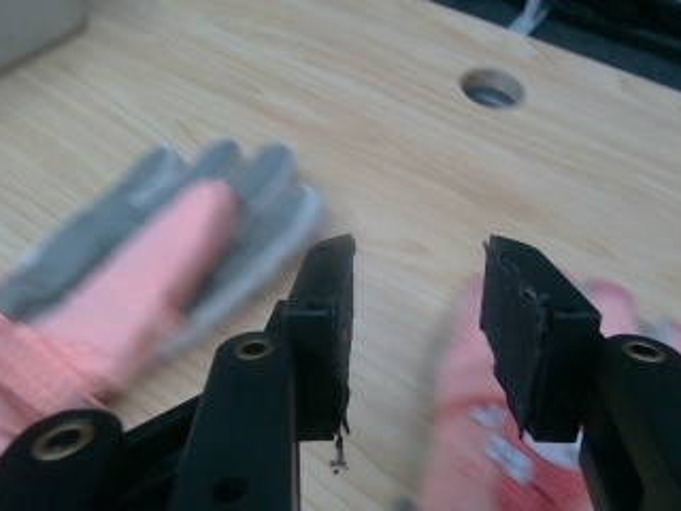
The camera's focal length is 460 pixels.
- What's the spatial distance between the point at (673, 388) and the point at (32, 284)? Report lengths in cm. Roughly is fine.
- Just about 24 cm.
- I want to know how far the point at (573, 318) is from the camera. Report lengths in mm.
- 69 mm, roughly.
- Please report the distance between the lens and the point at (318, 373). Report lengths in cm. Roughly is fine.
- It's about 8 cm away.
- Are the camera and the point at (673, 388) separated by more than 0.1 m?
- No
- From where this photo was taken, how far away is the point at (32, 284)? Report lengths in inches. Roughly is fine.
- 9 in or so.
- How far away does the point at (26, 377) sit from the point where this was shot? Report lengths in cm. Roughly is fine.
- The camera is 19 cm from the point at (26, 377).
